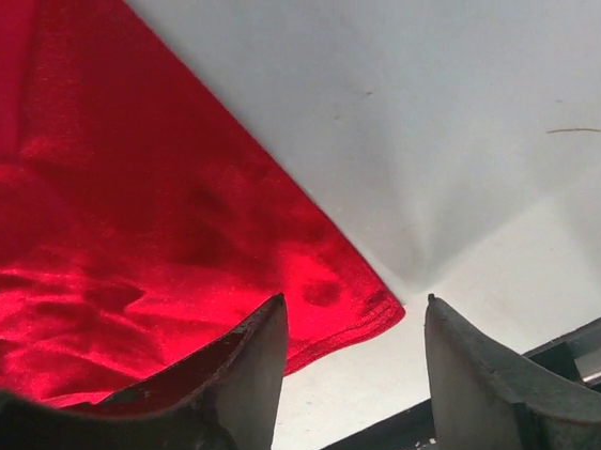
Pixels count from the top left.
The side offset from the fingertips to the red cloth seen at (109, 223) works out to 7.3 centimetres to the left.
